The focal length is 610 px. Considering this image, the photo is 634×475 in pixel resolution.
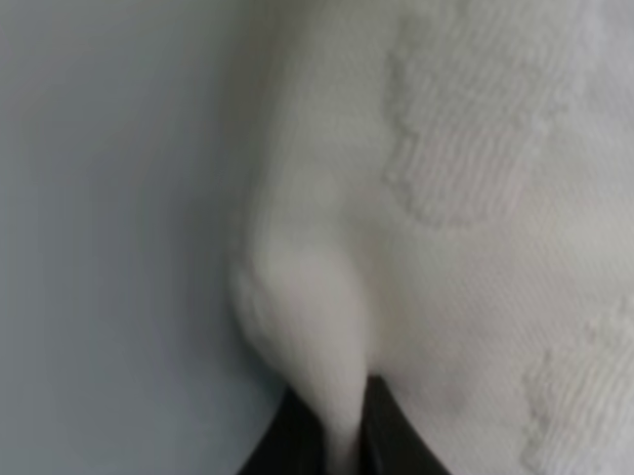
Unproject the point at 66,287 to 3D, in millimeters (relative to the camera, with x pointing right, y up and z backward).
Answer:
(-41, -8, -100)

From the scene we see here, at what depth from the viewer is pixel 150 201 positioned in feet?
0.318

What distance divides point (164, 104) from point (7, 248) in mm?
34

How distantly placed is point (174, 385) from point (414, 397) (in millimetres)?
41

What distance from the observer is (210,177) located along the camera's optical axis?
0.315 ft

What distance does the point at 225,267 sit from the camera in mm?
100

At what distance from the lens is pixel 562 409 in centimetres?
10.1

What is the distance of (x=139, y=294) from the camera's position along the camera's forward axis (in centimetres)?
10.1

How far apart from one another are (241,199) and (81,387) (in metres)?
0.043

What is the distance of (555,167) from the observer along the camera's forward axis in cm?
9.4

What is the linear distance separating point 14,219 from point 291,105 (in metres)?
0.046

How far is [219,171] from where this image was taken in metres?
0.096

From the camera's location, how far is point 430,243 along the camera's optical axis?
0.095 meters

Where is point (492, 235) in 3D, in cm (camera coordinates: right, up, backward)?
(2.7, 0.0, -9.5)

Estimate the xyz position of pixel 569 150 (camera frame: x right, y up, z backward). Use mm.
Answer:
(38, 13, -93)

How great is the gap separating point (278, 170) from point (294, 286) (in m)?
0.018

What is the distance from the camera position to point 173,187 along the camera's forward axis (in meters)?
0.096
